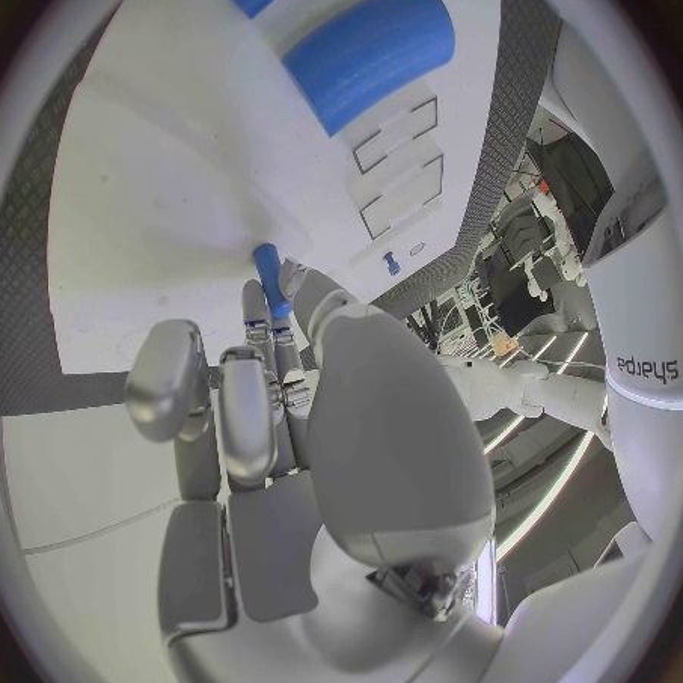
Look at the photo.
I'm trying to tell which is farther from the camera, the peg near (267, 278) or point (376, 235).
point (376, 235)
